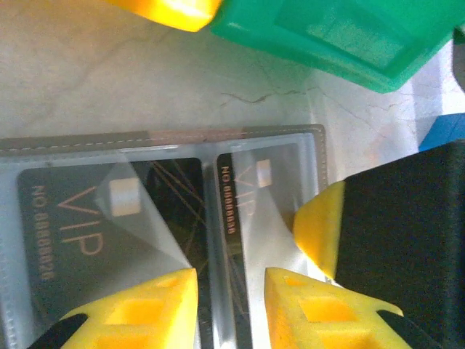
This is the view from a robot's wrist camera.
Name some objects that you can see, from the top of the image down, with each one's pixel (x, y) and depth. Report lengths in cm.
1. green plastic container: [375, 45], 12.2 cm
2. clear plastic card holder: [96, 220], 8.2 cm
3. yellow plastic object: [317, 225], 10.9 cm
4. black and yellow object: [394, 233], 8.7 cm

